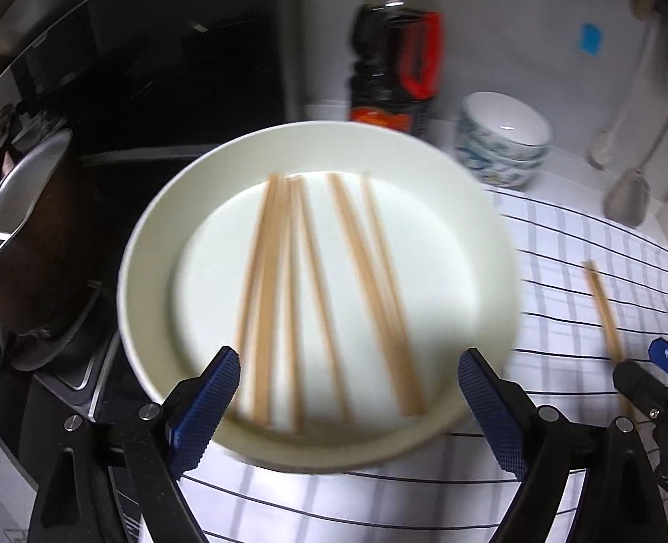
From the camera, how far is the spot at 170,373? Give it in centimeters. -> Approximately 17.6 centimeters.
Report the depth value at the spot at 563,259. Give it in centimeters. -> Approximately 28.0 centimeters.
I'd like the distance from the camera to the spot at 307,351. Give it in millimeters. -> Approximately 209 millimeters.
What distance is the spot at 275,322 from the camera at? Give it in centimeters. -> Approximately 22.0 centimeters.
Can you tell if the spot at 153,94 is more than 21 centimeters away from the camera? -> Yes.
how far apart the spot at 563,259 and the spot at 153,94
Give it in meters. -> Approximately 0.571 meters.
